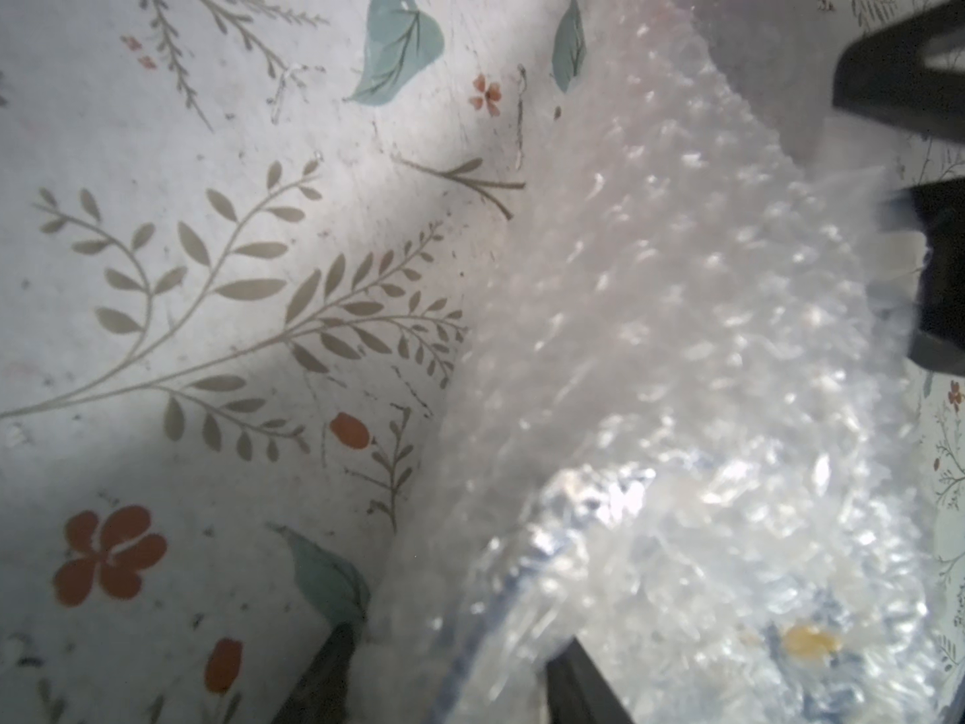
claw tip to the bowl located at (773,651) distance ... 80 mm
